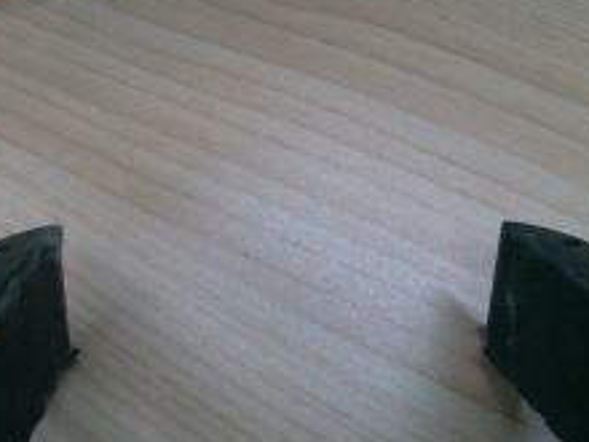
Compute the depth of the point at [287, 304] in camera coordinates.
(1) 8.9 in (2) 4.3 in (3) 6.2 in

(2)

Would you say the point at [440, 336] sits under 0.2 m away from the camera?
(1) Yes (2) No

(1)

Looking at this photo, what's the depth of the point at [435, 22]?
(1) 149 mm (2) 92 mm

(1)

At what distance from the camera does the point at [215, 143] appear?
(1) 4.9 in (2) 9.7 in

(1)

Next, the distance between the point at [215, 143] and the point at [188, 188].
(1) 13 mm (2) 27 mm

(1)

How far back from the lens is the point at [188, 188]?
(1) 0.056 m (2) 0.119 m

(2)

